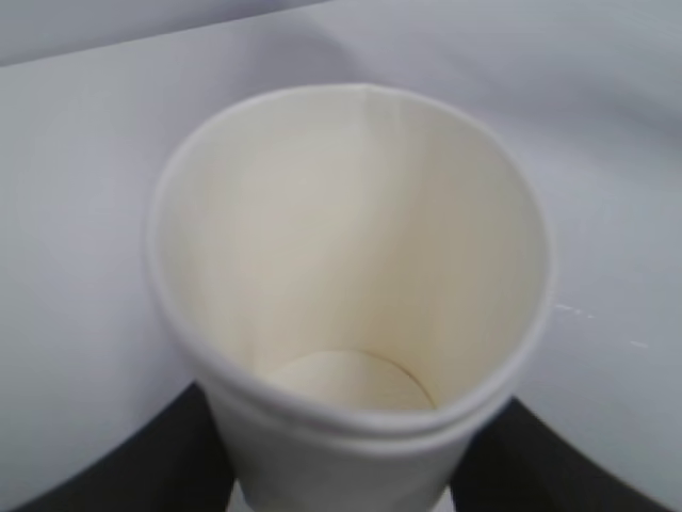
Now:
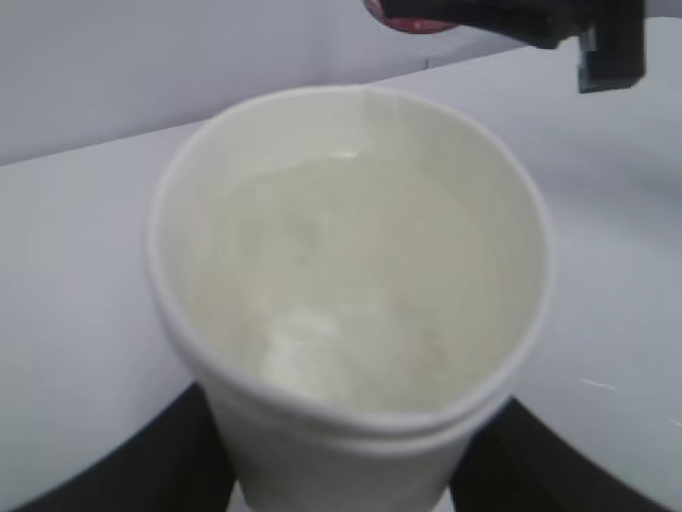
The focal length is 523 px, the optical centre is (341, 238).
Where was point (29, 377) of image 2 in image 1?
out of view
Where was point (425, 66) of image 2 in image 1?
out of view
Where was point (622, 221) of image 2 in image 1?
[580, 143]
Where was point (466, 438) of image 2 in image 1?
on the gripper
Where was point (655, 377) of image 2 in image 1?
[605, 294]
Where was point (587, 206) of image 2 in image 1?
[546, 129]
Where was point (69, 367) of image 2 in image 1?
out of view
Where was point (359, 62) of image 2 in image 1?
out of view
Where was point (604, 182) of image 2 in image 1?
[564, 105]
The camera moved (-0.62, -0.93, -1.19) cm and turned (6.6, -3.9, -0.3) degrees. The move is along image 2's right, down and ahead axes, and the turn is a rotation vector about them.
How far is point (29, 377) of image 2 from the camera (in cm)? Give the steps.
Same point in image 1: out of view, so can't triangulate
Depth by eye ~ 21.9 cm
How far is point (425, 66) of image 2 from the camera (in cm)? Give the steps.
Same point in image 1: out of view, so can't triangulate
Depth by eye ~ 48.9 cm
